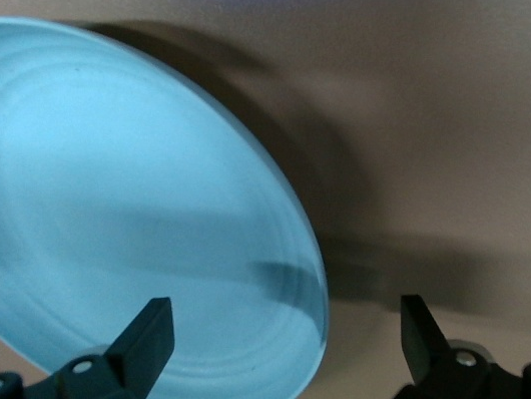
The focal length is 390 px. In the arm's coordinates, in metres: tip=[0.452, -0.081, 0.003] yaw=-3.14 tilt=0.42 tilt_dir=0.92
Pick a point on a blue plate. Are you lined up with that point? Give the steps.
Blue plate: pixel (134, 193)
Spot straight below the gripper: (290, 296)
Offset right in the picture ≈ -0.071 m
Offset up in the picture ≈ 0.040 m
Picture right, in the arm's axes = (cos(yaw), sin(yaw)) = (cos(-3.14), sin(-3.14)) = (-1.000, -0.002)
Picture up, in the arm's axes = (-sin(yaw), cos(yaw)) = (0.002, -1.000)
Move = offset right × picture right + offset up × picture up = -0.071 × (-1.000, -0.002) + 0.040 × (0.002, -1.000) = (0.071, -0.040) m
Goal = tip + move = (0.452, -0.081) + (0.071, -0.040) = (0.523, -0.121) m
Length of the move = √(0.071² + (-0.040)²) = 0.081 m
Lined up (within 0.02 m)? 0.081 ≥ 0.02, so no
